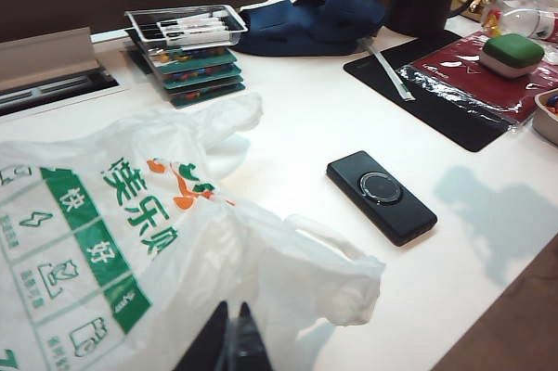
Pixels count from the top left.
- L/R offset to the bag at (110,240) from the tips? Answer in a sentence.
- The side-to-side move that centers the gripper on the bag at (110,240) is 0.108 meters left.
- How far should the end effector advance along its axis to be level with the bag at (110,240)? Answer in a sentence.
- To be level with the bag at (110,240), the gripper must still advance 0.166 meters.
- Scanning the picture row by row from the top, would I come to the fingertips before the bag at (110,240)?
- No.
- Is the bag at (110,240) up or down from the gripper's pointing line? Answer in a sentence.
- In the gripper's frame, the vertical direction toward the bag at (110,240) is down.
